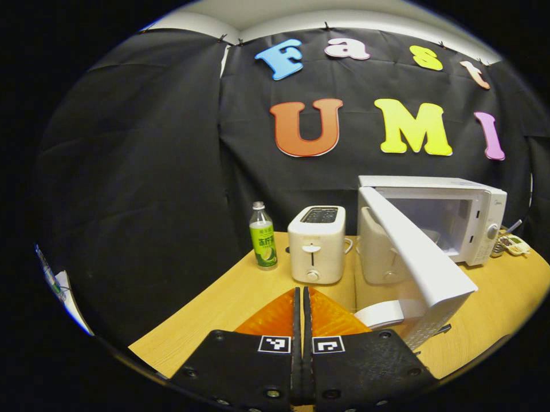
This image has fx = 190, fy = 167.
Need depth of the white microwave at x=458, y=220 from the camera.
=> 29.2 centimeters
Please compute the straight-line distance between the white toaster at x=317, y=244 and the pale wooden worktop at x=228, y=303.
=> 24.1 centimeters
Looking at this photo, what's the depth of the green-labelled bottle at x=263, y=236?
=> 43.2 centimeters
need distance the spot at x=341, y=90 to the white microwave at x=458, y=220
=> 70.5 centimeters
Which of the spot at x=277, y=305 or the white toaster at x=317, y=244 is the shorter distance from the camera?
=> the spot at x=277, y=305
